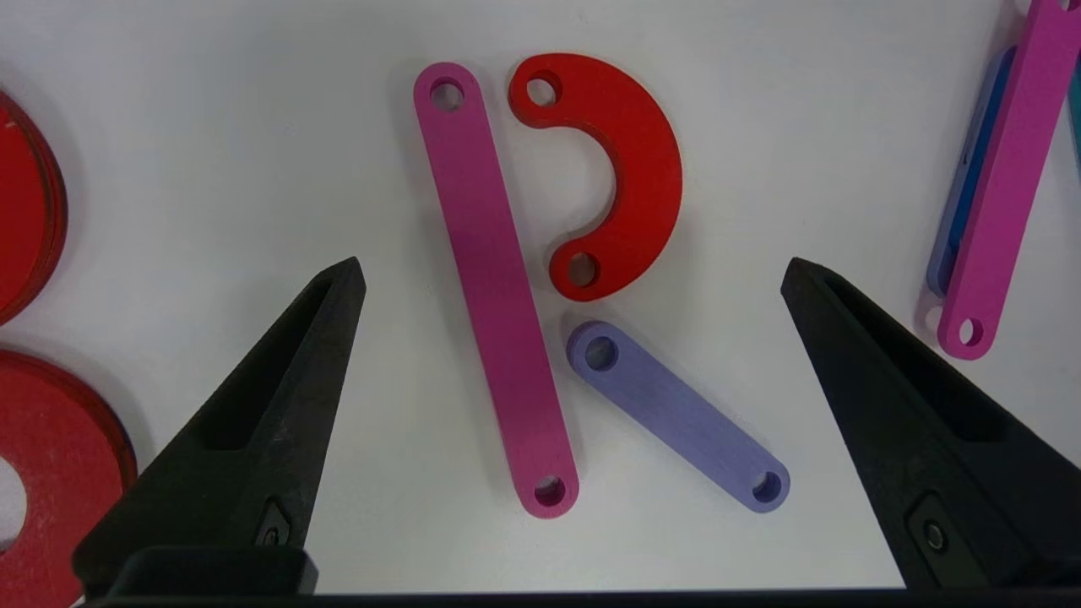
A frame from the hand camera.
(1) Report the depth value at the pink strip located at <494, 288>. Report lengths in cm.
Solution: 14.7
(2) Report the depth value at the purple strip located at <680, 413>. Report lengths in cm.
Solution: 16.2
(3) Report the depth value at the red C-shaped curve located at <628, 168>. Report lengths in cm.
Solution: 15.3
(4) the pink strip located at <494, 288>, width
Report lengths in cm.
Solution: 1.8
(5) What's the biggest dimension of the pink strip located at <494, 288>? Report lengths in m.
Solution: 0.127
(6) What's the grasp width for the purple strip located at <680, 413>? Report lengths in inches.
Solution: 0.7
